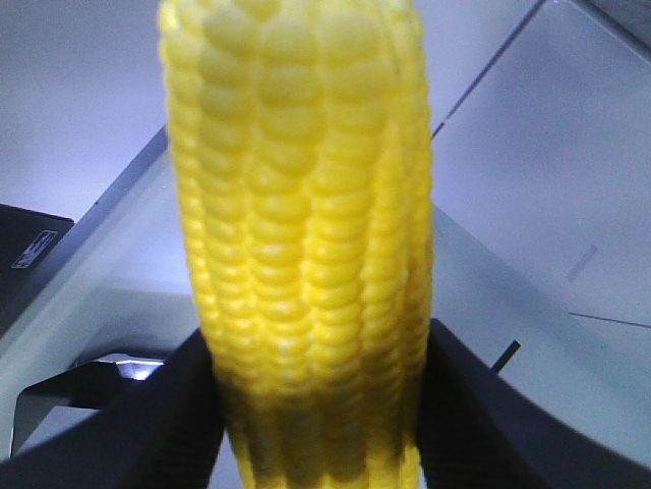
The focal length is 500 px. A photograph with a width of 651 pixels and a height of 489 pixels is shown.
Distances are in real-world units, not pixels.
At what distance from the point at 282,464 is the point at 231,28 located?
78 mm

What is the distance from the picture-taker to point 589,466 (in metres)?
0.064

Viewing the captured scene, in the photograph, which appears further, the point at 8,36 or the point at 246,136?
the point at 8,36

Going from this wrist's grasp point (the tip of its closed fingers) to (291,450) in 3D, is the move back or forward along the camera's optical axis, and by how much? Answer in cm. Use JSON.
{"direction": "back", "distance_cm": 2.5}

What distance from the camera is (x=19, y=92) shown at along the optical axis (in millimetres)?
994

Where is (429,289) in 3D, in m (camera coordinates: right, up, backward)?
(0.021, -0.012, -0.100)

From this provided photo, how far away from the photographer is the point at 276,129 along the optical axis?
0.232 ft

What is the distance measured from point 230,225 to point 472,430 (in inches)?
1.90

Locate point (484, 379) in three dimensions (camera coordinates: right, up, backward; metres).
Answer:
(0.028, -0.026, -0.088)

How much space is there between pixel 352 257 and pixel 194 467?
0.120 feet

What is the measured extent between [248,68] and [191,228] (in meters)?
0.029

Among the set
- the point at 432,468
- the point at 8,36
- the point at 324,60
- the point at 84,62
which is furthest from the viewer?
the point at 84,62

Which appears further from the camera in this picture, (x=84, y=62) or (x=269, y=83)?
(x=84, y=62)

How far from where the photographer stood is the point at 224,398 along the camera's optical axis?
89mm

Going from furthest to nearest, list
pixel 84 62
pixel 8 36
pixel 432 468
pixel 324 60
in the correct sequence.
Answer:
pixel 84 62, pixel 8 36, pixel 432 468, pixel 324 60

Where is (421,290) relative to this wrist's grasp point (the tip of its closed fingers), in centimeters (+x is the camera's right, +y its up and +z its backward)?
(1.8, 1.8, 2.6)

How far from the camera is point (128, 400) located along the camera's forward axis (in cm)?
7.8

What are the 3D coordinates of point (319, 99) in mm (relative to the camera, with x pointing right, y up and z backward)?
(-1, 18, -70)

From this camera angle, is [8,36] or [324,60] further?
[8,36]

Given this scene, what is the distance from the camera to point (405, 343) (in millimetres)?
93

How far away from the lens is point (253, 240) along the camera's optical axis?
7.7 cm

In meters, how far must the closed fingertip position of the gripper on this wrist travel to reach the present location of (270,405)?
0.031

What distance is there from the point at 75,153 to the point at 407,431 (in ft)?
3.667

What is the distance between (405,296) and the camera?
0.090 meters

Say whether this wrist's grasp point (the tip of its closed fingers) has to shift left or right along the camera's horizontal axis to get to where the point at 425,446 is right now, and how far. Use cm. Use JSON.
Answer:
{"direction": "right", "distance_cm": 1.9}

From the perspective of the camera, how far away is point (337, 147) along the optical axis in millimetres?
72

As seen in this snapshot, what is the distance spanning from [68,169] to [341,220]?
1.141m
